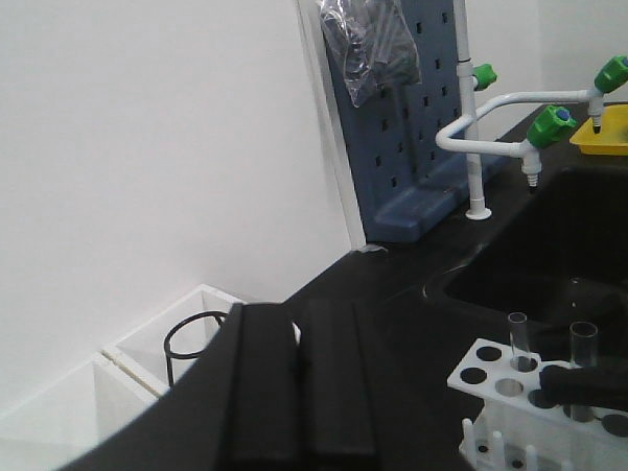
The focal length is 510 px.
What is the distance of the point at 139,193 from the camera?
636mm

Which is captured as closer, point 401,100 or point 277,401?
point 277,401

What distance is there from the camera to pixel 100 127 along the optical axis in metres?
0.588

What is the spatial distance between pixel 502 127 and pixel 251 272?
0.884 meters

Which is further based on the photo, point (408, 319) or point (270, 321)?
point (408, 319)

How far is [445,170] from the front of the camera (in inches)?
41.93

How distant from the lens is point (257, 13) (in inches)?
28.47

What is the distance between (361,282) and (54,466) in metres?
0.490

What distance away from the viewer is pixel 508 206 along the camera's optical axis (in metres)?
0.974

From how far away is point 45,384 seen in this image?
1.941 feet

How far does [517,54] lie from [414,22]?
1.745 ft

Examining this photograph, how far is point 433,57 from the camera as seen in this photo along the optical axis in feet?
3.281

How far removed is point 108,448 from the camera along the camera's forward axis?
71 mm

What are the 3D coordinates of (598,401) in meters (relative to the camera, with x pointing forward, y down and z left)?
(0.367, 0.113, -0.194)

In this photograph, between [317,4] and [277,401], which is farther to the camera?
[317,4]

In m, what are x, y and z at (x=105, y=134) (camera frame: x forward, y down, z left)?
(0.592, -0.119, 0.245)

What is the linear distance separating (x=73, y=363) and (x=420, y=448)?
0.625m

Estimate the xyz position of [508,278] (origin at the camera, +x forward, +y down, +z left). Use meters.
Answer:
(0.923, 0.075, -0.340)

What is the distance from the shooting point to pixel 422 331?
0.710 m

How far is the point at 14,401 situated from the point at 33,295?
0.119 m

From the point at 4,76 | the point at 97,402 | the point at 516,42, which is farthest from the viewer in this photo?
the point at 516,42

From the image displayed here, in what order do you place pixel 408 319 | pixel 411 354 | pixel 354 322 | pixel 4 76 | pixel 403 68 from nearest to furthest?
1. pixel 354 322
2. pixel 4 76
3. pixel 411 354
4. pixel 408 319
5. pixel 403 68

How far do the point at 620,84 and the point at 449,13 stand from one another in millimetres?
353
